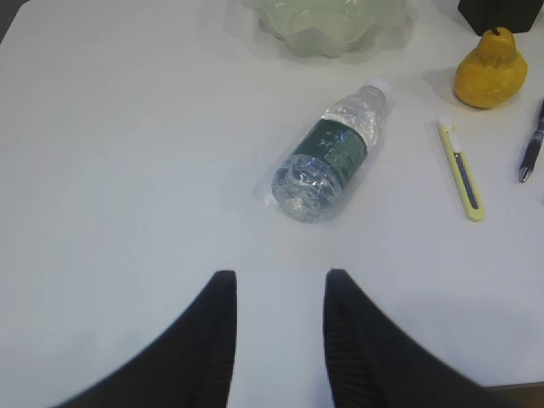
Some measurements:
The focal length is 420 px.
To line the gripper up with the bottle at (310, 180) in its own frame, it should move 3 cm to the right and 5 cm down.
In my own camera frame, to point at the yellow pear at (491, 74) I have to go up.
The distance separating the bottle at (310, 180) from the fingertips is 24 cm.
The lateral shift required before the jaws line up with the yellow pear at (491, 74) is 22 cm to the right.
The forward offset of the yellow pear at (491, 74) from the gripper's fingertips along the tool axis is 35 cm.
